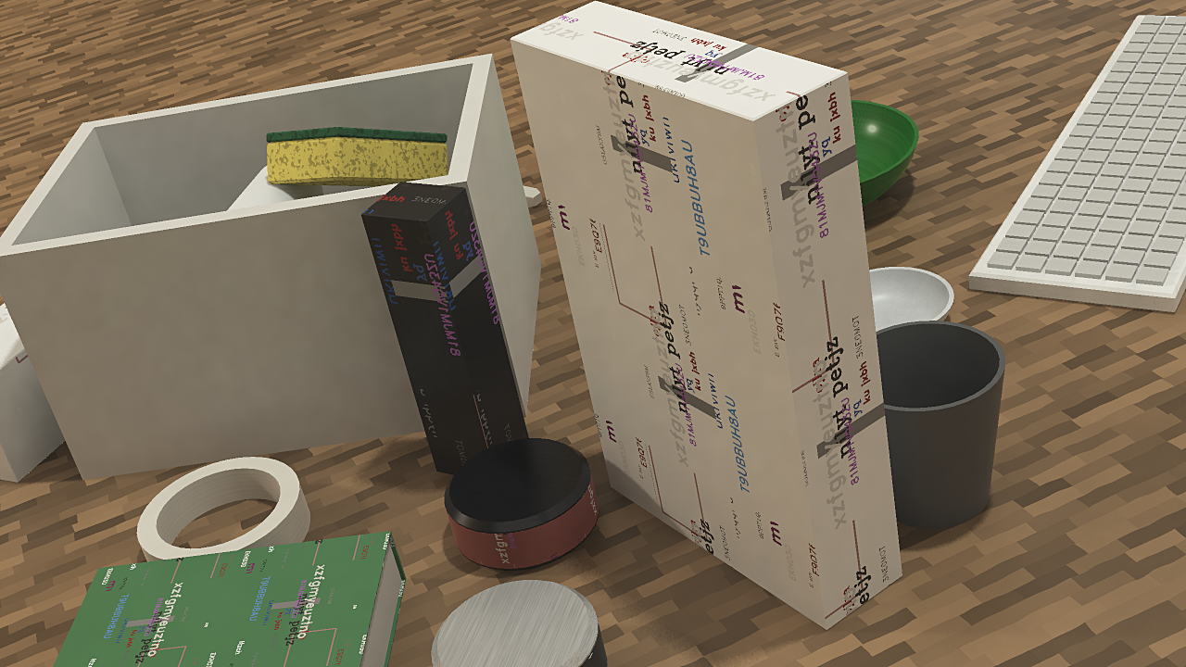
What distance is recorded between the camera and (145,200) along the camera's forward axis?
1142 millimetres

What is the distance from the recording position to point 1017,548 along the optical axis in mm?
818

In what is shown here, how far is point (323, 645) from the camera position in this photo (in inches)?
31.51

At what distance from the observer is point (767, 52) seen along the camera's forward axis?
2.310ft

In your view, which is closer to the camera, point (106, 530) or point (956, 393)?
point (956, 393)

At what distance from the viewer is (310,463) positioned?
1.008m

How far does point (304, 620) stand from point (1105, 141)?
67.8 cm

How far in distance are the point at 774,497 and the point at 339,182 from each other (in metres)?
0.392

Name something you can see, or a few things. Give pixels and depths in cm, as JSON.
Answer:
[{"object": "box", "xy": [721, 294], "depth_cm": 72.8}]

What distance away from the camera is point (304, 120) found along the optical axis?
1.107 meters

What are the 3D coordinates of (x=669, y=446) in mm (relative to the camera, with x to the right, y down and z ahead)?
(41, 60, 841)

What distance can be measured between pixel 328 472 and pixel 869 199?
429 millimetres

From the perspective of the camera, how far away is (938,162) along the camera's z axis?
3.931 ft

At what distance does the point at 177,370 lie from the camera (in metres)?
0.994

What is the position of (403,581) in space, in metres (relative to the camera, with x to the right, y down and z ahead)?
(-0.107, 0.140, 0.887)

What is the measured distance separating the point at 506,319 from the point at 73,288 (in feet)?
0.871

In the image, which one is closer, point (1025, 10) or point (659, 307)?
point (659, 307)

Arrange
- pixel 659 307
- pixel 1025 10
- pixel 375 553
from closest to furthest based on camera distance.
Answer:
1. pixel 659 307
2. pixel 375 553
3. pixel 1025 10
